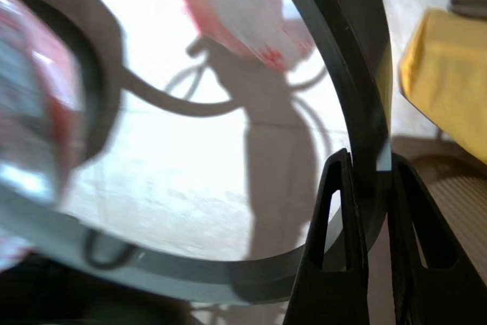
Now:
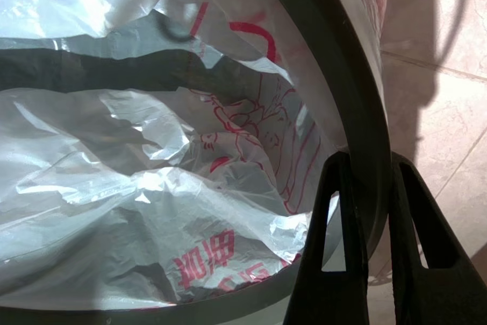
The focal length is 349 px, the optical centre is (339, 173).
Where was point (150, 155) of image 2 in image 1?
out of view
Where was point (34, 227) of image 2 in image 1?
out of view
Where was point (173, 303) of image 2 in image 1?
out of view
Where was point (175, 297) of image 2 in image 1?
out of view
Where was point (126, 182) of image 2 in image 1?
out of view
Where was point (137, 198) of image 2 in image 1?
out of view
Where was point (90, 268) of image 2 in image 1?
out of view
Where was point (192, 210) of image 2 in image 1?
out of view
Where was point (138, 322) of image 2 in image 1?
out of view
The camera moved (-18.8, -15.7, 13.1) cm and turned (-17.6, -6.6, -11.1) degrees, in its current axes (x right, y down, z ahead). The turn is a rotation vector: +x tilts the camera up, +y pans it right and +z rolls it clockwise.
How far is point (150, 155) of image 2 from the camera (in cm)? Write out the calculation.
Same point in image 1: out of view, so can't triangulate
Estimated depth ≈ 21.4 cm
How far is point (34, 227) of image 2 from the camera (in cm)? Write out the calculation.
Same point in image 1: out of view, so can't triangulate
Estimated depth ≈ 18.9 cm
